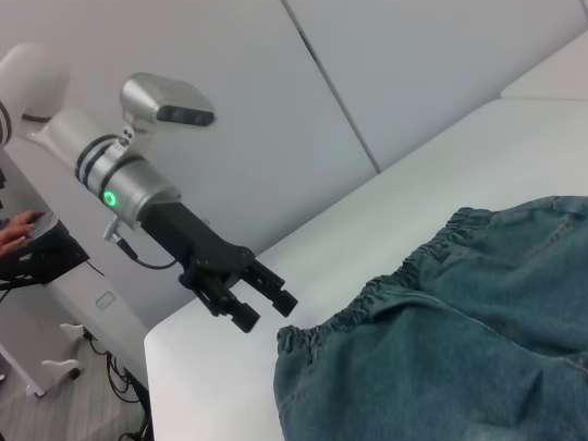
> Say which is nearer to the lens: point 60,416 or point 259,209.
point 259,209
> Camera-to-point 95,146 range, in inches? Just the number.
25.4
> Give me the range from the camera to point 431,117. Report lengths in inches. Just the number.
38.4
